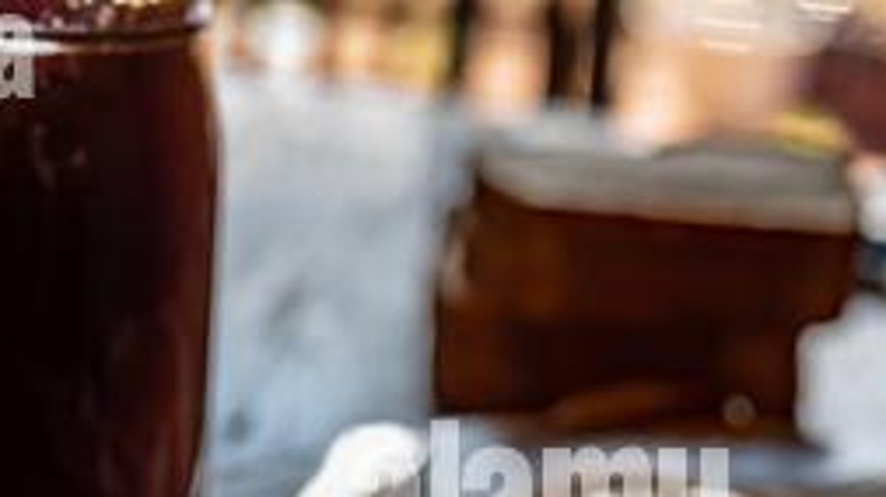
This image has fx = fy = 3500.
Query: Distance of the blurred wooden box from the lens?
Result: Around 111.9 centimeters
